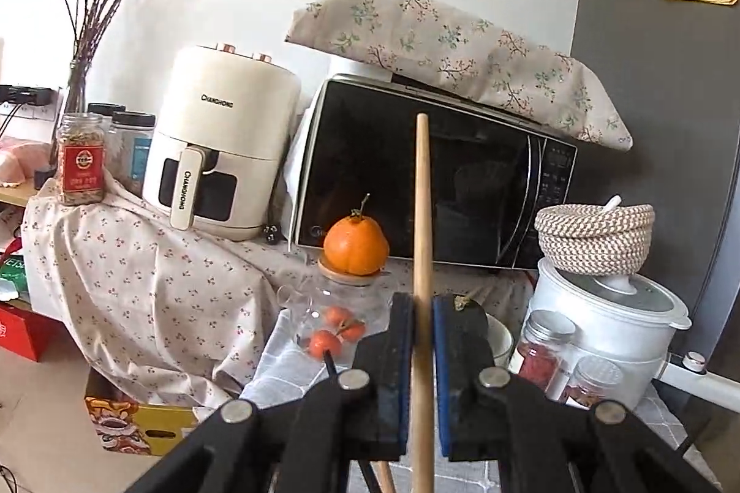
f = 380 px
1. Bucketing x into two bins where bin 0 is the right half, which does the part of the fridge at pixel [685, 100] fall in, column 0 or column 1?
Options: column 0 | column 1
column 0
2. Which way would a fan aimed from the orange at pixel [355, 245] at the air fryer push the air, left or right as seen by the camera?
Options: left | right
left
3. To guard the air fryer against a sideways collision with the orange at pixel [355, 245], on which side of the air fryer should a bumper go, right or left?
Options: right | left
right
